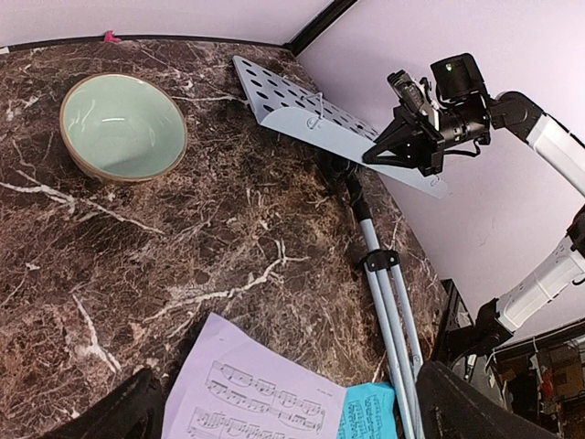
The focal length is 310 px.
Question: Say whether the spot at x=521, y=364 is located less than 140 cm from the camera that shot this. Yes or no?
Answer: No

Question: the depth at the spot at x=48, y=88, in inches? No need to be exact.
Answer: Roughly 10 in.

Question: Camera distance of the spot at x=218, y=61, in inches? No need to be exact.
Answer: I'd say 18 in.

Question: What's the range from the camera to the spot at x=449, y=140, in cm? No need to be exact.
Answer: 39 cm.

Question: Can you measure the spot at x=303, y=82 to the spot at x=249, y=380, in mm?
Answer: They're about 582 mm apart.

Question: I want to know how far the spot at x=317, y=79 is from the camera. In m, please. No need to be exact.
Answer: Its depth is about 0.75 m.

